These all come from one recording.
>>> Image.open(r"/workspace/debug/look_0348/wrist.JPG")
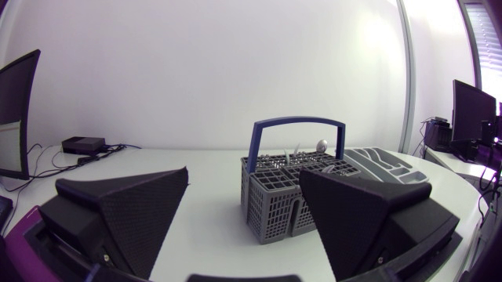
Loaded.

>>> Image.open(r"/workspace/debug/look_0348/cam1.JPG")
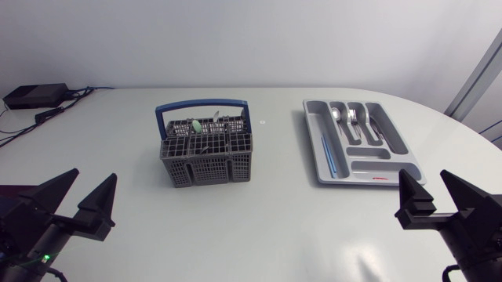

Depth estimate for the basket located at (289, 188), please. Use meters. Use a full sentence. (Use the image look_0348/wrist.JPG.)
The basket located at (289, 188) appears at a camera distance of 0.247 metres.
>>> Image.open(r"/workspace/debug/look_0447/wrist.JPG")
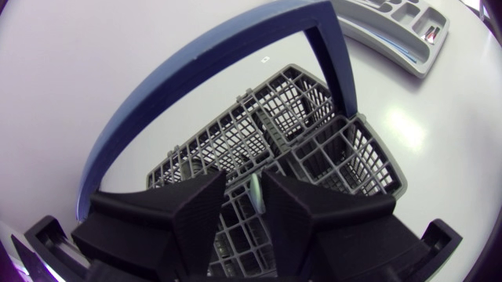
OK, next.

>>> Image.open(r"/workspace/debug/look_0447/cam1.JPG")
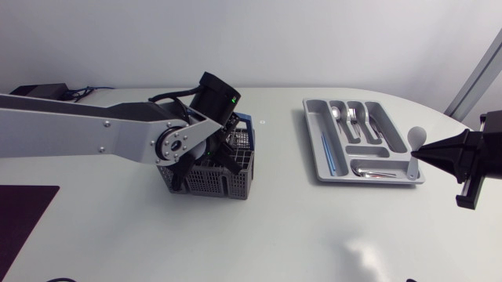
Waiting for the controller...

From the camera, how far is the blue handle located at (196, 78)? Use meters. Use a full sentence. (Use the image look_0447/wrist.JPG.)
Looking through the camera, the blue handle located at (196, 78) is about 0.054 metres away.
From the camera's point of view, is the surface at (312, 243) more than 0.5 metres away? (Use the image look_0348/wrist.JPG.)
no
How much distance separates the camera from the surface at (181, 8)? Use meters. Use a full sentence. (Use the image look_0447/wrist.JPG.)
The distance from the camera to the surface at (181, 8) is 0.432 metres.
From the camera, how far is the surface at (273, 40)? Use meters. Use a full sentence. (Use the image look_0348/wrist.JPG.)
The surface at (273, 40) is at a depth of 0.747 metres.
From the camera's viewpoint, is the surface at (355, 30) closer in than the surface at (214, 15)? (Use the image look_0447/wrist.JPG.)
yes
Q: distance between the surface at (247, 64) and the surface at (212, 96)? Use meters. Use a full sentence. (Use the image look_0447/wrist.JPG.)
From the surface at (247, 64) to the surface at (212, 96) it is 0.111 metres.
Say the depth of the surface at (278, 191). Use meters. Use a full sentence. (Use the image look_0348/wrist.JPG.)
The surface at (278, 191) sits 0.241 metres from the camera.
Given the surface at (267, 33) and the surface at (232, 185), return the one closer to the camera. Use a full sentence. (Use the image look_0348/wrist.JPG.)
Checking the surface at (267, 33) against the surface at (232, 185), the one with less depth is the surface at (232, 185).
